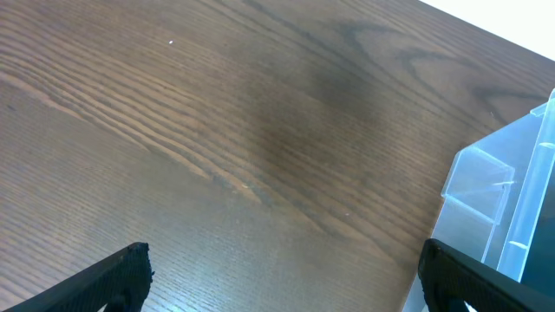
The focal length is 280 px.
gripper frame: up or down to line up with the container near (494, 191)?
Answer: down
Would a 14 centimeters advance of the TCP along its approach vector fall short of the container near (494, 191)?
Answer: yes
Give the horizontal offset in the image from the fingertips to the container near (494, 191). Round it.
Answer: 26 centimeters to the right
